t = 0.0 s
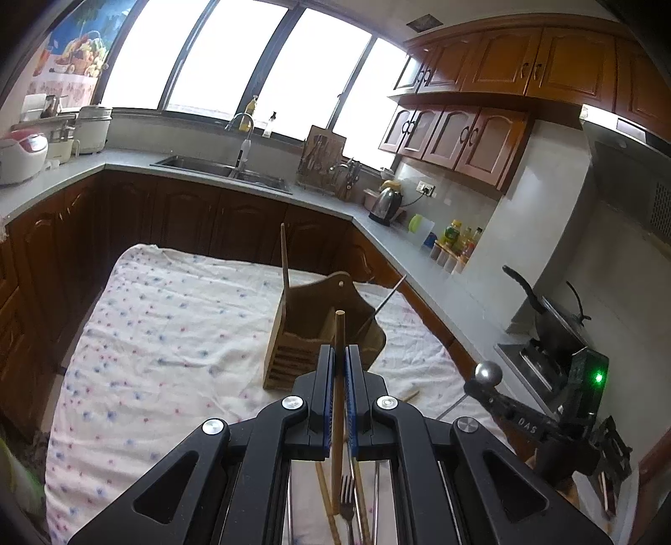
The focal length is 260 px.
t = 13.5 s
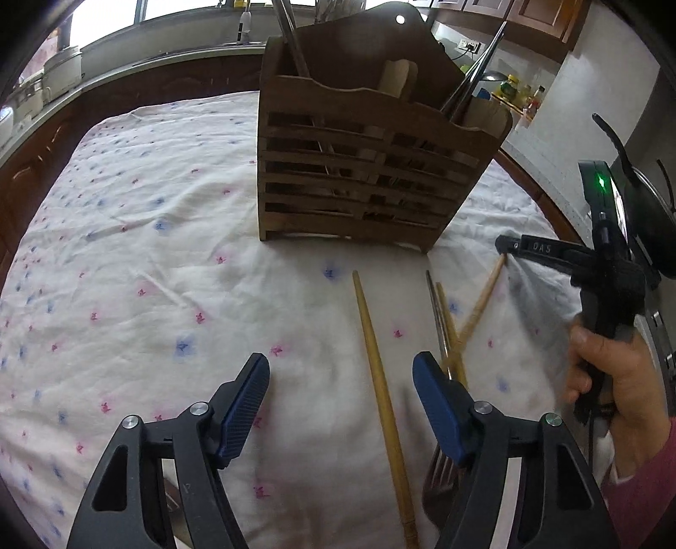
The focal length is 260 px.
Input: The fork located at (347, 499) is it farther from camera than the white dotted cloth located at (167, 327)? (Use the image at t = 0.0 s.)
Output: no
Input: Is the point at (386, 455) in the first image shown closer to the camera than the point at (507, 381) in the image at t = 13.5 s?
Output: yes
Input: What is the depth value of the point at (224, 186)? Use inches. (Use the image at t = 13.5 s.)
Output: 7.9
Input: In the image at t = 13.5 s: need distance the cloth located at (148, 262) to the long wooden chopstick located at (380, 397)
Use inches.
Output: 7.0
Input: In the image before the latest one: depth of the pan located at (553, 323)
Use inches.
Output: 22.1
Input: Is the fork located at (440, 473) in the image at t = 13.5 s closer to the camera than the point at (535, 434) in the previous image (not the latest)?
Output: yes
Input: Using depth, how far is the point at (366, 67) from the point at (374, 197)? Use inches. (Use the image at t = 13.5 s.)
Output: 3.8
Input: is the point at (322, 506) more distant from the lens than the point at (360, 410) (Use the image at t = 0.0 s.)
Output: yes
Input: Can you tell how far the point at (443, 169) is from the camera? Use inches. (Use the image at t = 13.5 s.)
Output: 5.7
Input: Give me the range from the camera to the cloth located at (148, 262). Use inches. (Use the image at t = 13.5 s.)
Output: 5.7
